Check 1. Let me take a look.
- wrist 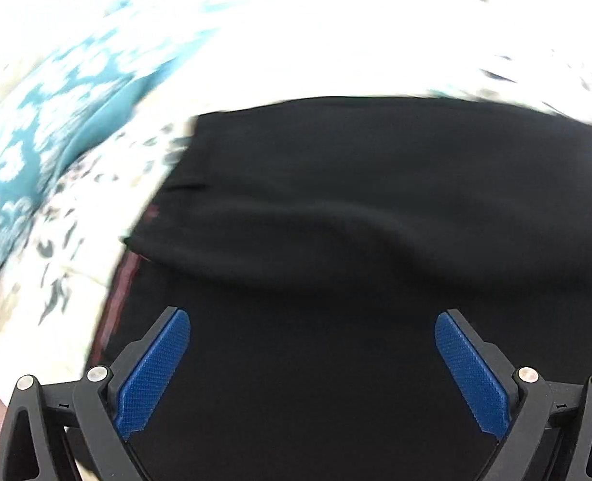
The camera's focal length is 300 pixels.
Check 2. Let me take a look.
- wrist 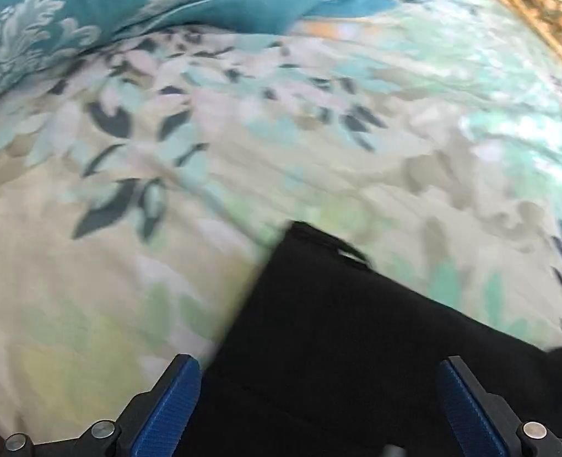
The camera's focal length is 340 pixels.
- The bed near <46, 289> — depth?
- 0.169 meters.
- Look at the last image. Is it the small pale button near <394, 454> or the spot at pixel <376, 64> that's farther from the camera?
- The spot at pixel <376, 64>.
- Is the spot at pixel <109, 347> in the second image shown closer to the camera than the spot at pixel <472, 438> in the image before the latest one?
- Nope.
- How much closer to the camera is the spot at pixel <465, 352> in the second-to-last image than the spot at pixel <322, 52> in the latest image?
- 0.257 meters.
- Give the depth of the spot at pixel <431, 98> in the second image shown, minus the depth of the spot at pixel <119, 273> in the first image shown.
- 0.114 meters.
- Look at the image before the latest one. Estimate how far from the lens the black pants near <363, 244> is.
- 0.172 meters.
